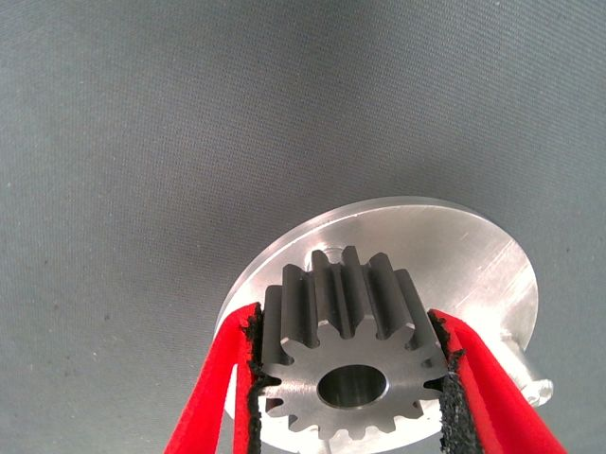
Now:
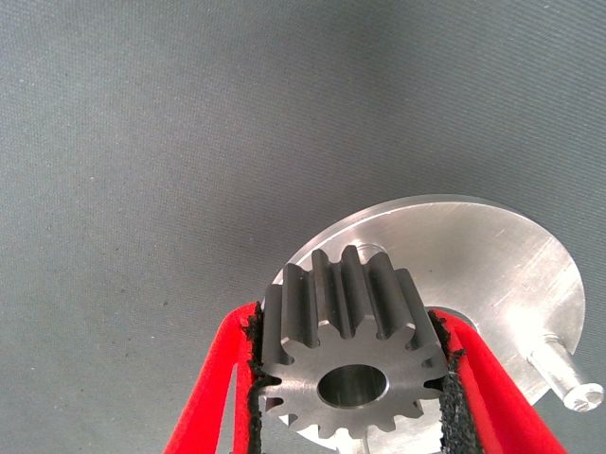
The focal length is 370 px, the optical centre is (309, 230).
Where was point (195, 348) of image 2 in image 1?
[143, 362]
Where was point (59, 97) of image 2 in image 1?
out of view
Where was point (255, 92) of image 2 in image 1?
[194, 88]
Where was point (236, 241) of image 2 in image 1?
[182, 249]
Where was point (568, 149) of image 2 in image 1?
[520, 148]
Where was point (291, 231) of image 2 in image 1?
[241, 236]
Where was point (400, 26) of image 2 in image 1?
[349, 18]
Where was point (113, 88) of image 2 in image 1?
[26, 82]
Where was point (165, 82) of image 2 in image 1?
[90, 76]
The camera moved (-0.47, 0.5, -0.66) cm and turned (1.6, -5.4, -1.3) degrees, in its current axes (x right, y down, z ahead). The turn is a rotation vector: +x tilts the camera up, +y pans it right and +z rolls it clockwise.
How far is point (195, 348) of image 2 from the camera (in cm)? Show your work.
In image 1: (143, 362)
Lens distortion: small
Without the rotation = (143, 362) rotated by (-1.6, 5.4, 1.3) degrees = (179, 365)
Parallax in y = 365 - 348 = 17 px
Pixels from centre = 365 - 230 = 135 px
Depth = (focal length * move down - pixels from centre * move ahead) / parallax = (370 * 0.5 - 135 * (-0.66)) / 17 = (185 - (-89.1)) / 17 = 274.1 / 17 = 16.1 cm
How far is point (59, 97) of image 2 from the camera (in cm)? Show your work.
In image 1: out of view, so can't triangulate
Depth by eye: about 10.7 cm
